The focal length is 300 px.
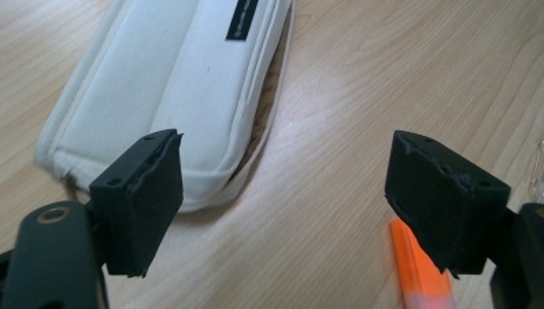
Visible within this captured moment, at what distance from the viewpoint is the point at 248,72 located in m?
0.166

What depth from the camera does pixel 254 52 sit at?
0.169 meters

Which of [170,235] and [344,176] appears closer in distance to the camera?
[170,235]

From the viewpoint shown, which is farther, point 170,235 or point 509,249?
point 170,235

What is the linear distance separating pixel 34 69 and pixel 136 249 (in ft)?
0.655

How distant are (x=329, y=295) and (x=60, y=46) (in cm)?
24.6

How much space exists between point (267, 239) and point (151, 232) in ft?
0.324

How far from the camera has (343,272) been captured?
0.168 meters

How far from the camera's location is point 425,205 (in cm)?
8.9

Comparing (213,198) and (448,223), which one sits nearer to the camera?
(448,223)

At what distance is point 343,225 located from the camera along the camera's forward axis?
0.178 m

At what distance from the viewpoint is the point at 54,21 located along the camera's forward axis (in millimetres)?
218

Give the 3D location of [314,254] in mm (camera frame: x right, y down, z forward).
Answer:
(24, 57, 171)

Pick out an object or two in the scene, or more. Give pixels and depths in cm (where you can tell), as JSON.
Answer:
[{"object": "orange highlighter", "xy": [419, 279], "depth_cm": 15.8}, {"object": "pouch", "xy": [174, 77]}]

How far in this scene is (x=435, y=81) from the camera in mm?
224

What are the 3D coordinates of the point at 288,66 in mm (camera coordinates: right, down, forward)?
(12, -65, 220)

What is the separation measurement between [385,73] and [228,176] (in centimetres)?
14.6

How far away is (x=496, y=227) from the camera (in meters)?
0.074
